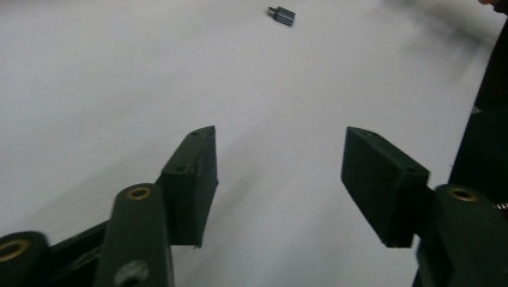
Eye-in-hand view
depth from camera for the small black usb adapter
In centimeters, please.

roughly 24.0 cm

